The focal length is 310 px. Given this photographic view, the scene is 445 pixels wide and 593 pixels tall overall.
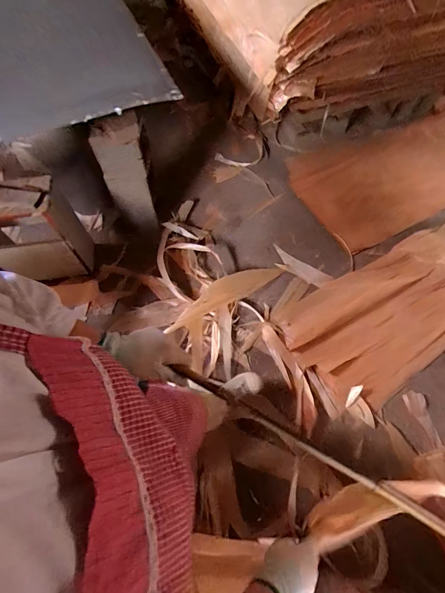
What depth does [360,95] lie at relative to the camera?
6.434 ft

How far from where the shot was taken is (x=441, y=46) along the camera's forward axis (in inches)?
73.88

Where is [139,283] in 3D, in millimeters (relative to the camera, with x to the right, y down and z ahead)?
(-447, -68, 1664)

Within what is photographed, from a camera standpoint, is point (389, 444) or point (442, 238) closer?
point (389, 444)

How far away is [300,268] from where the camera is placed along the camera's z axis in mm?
1658

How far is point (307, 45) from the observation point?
1.49 metres

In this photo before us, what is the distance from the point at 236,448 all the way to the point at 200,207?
1.47 metres

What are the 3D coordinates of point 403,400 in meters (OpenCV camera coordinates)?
(0.806, 0.461, 1.367)

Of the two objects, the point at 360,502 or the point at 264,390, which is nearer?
the point at 360,502

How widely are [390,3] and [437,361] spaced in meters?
1.73

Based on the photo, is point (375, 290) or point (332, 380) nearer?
point (332, 380)

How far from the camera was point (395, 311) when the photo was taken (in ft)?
5.06

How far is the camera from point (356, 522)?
592 millimetres

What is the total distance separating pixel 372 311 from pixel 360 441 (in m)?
0.60

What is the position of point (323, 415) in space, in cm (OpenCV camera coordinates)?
(44.0, 51.7, 133.6)

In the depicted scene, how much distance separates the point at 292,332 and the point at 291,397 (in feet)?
0.98

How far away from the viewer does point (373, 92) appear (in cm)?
197.8

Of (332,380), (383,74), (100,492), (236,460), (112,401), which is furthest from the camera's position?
(383,74)

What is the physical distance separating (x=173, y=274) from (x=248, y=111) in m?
1.27

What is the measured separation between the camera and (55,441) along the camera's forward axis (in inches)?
9.55

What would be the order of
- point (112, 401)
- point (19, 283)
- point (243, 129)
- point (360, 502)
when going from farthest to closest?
point (243, 129), point (360, 502), point (19, 283), point (112, 401)

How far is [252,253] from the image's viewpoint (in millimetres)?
1778

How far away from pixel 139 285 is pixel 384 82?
2.01m
